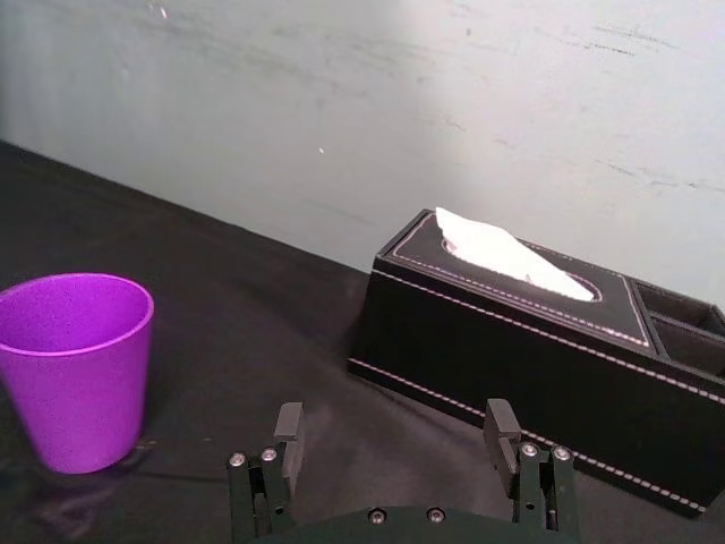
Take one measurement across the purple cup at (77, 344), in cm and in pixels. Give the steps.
Physical size: about 9.6 cm
Edges: (77, 273), (77, 473)
Size in the image = 473 - 273 = 200 px
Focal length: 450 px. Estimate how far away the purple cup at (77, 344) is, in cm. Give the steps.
Distance = focal length * physical size / size in the image = 450 * 9.6 / 200 = 21.6 cm
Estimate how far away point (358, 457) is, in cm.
25.9
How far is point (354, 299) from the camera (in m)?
0.413
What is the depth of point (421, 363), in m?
0.299
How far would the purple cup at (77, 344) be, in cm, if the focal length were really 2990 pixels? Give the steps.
Distance = focal length * physical size / size in the image = 2990 * 9.6 / 200 = 143.5 cm
